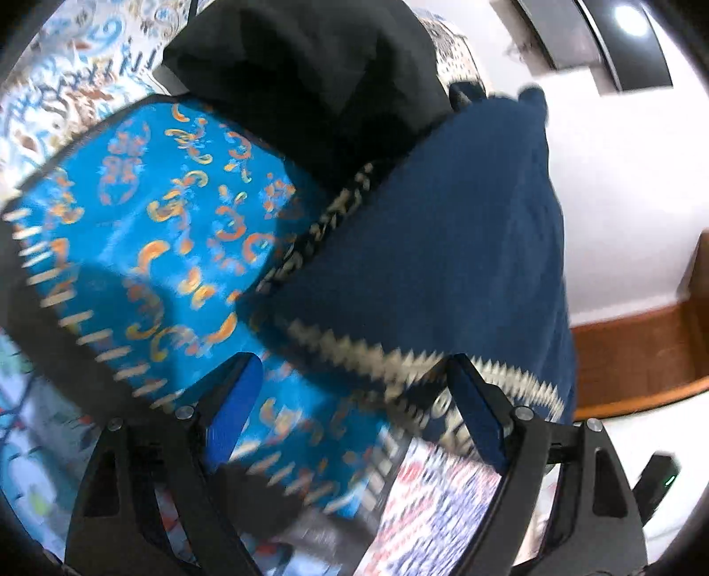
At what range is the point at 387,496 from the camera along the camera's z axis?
98 millimetres

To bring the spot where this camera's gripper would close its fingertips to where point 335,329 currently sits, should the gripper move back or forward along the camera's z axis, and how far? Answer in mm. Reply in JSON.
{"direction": "back", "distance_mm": 40}

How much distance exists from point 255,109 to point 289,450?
150mm

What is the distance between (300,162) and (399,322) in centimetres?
9.7

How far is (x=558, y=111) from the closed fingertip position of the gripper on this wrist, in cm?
142.8

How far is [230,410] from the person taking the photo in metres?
0.07

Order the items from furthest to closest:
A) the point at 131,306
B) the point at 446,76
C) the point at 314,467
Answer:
the point at 446,76, the point at 314,467, the point at 131,306

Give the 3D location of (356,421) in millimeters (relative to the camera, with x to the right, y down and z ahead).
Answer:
(1, 60, 110)

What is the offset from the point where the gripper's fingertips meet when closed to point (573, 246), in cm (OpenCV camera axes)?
(139.4, -28.8, 117.9)

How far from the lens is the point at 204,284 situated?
0.10 metres

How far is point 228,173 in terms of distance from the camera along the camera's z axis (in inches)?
4.29

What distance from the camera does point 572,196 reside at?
3.561 feet

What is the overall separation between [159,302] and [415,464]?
0.447ft

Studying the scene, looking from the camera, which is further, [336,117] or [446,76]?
[446,76]

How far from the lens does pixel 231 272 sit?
10.5cm

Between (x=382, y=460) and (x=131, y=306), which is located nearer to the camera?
(x=131, y=306)

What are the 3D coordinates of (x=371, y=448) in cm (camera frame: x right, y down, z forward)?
(0.7, 7.2, 10.6)

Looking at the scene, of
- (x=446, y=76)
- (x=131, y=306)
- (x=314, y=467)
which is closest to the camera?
(x=131, y=306)

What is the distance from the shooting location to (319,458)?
9.7cm

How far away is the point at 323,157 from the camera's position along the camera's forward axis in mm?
124

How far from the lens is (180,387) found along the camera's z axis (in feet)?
0.26

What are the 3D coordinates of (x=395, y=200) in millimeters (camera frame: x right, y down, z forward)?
(15, -31, 93)

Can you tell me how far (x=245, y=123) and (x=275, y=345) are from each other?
0.11 m

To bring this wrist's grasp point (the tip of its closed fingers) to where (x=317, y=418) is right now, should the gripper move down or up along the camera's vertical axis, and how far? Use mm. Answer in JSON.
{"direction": "down", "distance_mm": 22}

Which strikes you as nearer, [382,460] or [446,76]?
[382,460]

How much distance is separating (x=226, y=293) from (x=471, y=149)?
120 mm

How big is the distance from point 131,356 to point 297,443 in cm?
7.4
